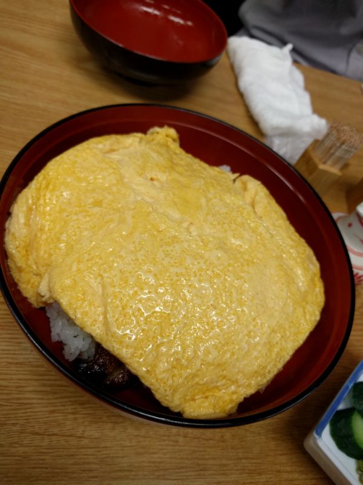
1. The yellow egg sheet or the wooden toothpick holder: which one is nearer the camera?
yellow egg sheet
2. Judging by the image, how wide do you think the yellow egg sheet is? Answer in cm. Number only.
12.7
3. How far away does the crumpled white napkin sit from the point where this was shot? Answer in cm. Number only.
40.5
